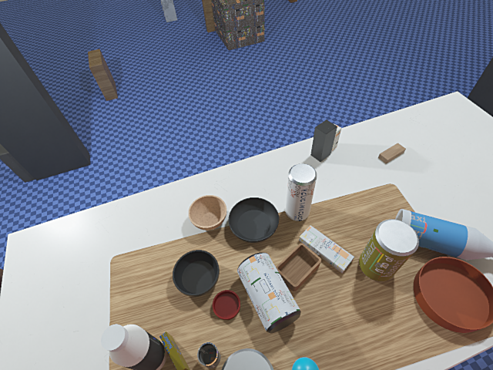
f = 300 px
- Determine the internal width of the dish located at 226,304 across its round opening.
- approximately 45 mm
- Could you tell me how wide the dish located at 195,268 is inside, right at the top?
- approximately 82 mm
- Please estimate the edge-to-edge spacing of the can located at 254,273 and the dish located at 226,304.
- approximately 20 mm
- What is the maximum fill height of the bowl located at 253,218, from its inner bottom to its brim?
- approximately 25 mm
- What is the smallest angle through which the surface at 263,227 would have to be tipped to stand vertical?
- approximately 90 degrees
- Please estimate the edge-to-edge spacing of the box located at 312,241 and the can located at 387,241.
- approximately 11 mm
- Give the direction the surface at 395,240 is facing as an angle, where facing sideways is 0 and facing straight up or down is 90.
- approximately 90 degrees
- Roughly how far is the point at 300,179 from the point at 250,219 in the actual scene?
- approximately 163 mm
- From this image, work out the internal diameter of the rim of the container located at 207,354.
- approximately 29 mm
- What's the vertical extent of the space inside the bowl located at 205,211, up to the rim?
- approximately 37 mm
